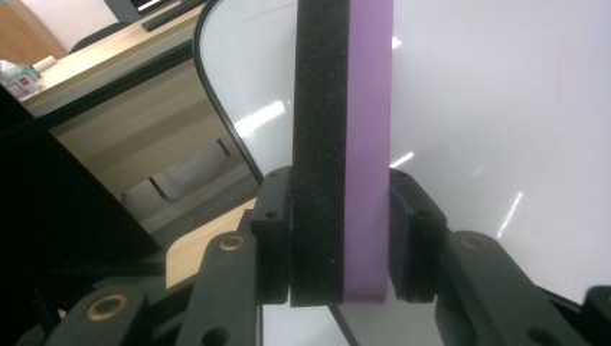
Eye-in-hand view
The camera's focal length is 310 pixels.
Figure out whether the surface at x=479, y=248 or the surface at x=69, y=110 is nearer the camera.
Between the surface at x=69, y=110 and the surface at x=479, y=248, the one more in the foreground is the surface at x=479, y=248.
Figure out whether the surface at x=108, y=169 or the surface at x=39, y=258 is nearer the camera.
Between the surface at x=39, y=258 and the surface at x=108, y=169, the one more in the foreground is the surface at x=39, y=258.
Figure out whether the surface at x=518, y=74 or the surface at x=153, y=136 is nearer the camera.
Between the surface at x=153, y=136 and the surface at x=518, y=74, the one more in the foreground is the surface at x=518, y=74.
